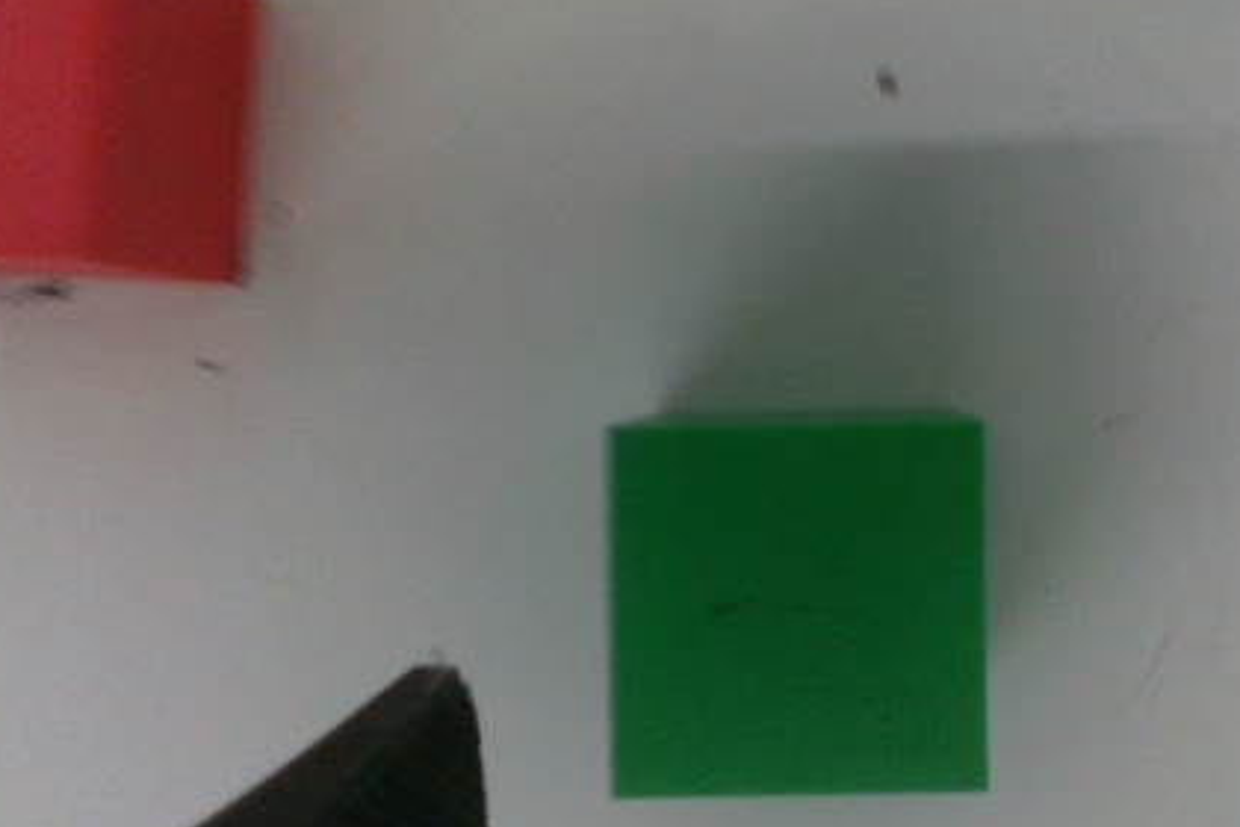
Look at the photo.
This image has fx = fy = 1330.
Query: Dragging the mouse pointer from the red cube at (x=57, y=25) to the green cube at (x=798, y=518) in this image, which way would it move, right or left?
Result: right
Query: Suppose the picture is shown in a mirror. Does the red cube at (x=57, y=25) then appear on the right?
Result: yes
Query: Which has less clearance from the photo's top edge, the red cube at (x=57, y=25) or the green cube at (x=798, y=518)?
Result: the red cube
